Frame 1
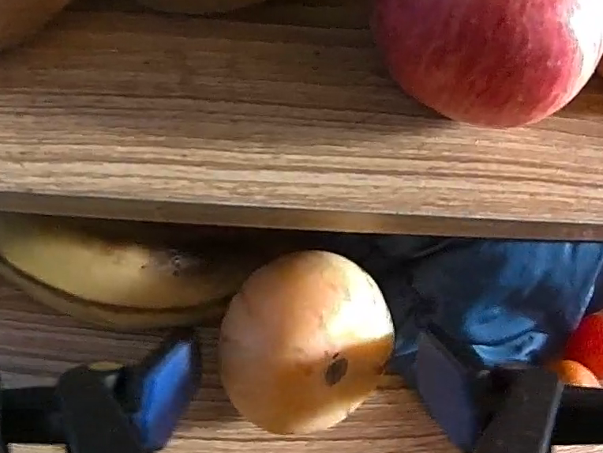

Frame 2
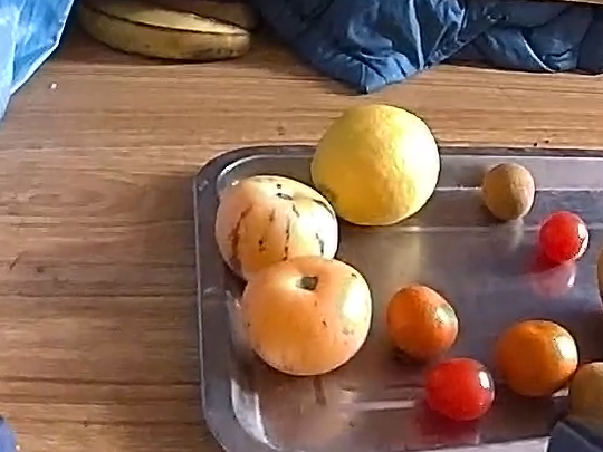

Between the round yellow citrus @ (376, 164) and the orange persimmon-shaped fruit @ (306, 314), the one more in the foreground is the orange persimmon-shaped fruit.
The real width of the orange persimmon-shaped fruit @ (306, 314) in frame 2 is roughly 1.9 inches.
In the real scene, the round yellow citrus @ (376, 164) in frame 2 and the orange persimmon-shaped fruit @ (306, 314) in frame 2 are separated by 3.8 inches, point to point.
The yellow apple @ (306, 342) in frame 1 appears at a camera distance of 5.5 inches.
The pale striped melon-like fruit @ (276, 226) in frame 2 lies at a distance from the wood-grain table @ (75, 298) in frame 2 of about 3.6 inches.
